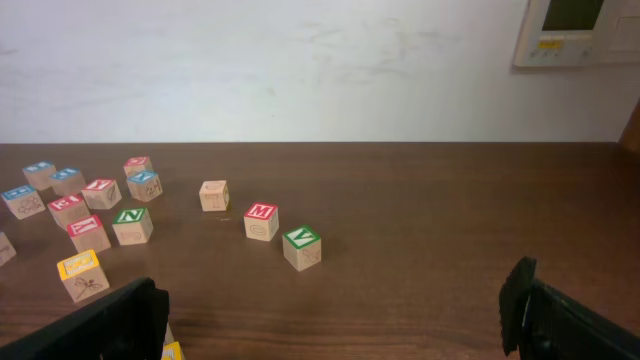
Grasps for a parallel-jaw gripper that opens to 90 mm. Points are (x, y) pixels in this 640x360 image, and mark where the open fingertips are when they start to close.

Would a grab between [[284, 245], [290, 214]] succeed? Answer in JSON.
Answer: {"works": false, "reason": "slips"}

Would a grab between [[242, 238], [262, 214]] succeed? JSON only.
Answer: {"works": true}

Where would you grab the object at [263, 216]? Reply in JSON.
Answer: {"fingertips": [[243, 224], [284, 231]]}

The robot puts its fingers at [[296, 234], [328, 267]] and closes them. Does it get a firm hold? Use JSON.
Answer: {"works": true}

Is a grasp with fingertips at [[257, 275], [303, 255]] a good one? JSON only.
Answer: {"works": false, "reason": "finger_hits_object"}

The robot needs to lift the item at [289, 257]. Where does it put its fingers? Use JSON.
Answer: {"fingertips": [[280, 265], [322, 244]]}

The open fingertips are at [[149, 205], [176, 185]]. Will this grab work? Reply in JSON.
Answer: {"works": false, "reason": "misses"}

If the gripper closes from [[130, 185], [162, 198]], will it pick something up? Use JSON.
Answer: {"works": true}

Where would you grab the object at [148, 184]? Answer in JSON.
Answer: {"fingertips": [[127, 198], [162, 183]]}

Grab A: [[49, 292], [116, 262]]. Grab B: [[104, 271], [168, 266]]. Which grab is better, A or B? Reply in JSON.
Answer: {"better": "A", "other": "finger_hits_object"}

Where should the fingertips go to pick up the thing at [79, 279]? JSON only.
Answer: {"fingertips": [[54, 295], [116, 268]]}

